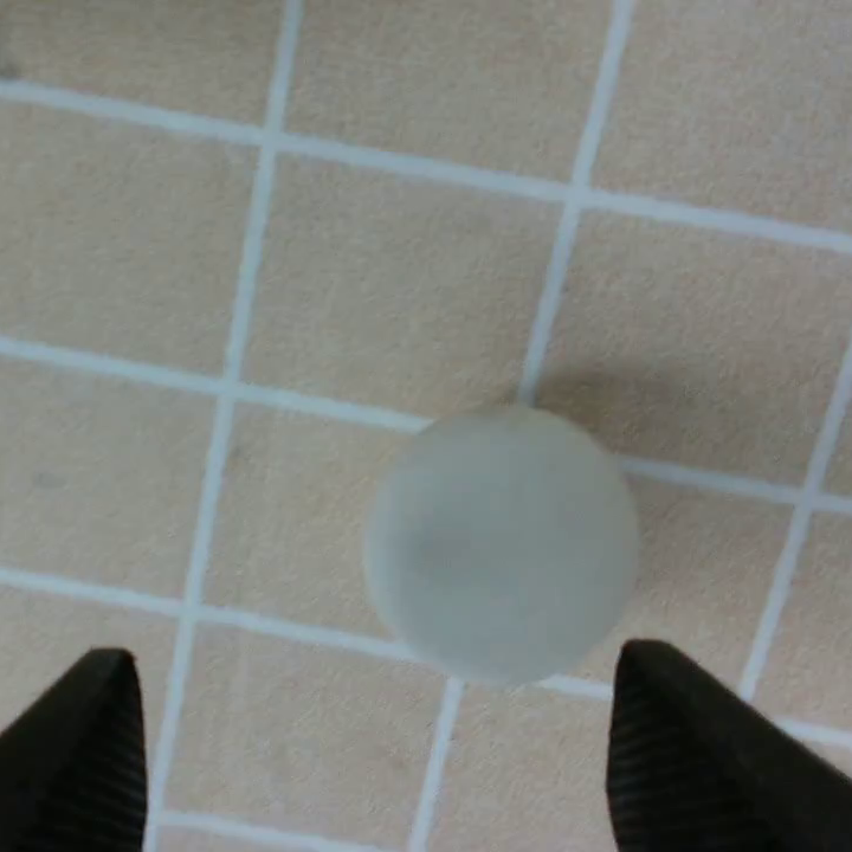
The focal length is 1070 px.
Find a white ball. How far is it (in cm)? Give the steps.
Position in the image: (501, 528)
Edge pixels: (441, 669), (565, 421)
Span in the image = √((565 - 441)² + (669 - 421)²) = 277 px
Real span ≈ 4.1 cm
Depth = focal length · real span / span in the image = 1070 · 4.1 / 277 = 15.8 cm
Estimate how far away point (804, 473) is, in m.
0.17
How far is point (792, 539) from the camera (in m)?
0.18
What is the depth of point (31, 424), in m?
0.18
